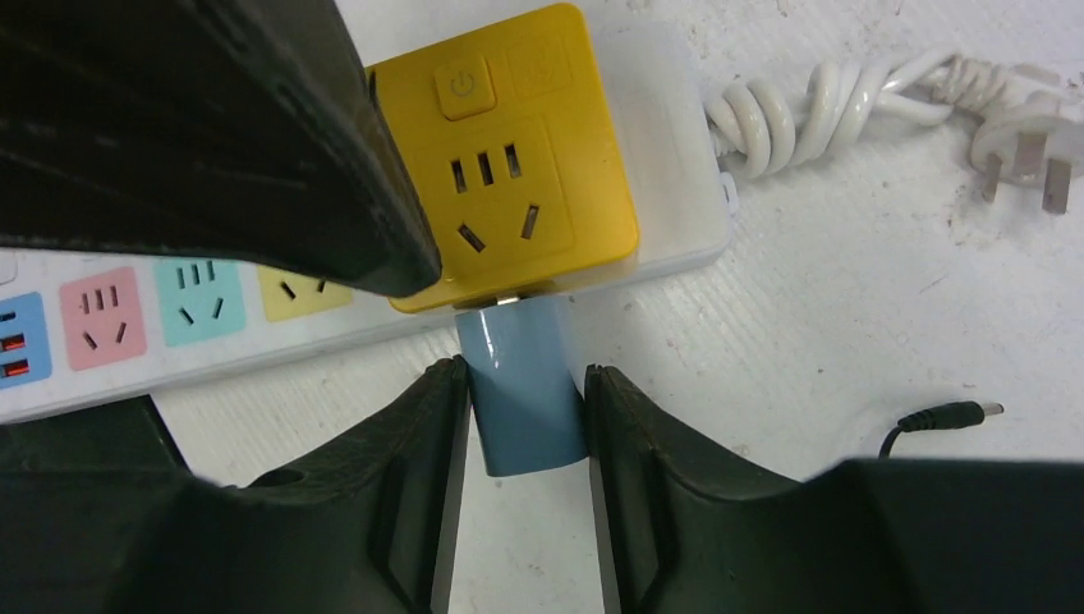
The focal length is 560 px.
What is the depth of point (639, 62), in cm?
18.0
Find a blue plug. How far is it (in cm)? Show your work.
Location: (523, 384)
Opposite edges: (507, 303), (540, 471)
Apparent span = sqrt((540 - 507)**2 + (471 - 303)**2) = 171 px
Physical span ~ 4.1 cm
Depth = focal length * physical span / apparent span = 560 * 4.1 / 171 = 13.4 cm
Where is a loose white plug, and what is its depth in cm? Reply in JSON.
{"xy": [1028, 154], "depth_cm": 17.8}
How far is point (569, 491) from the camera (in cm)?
20.5
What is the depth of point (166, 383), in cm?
20.8
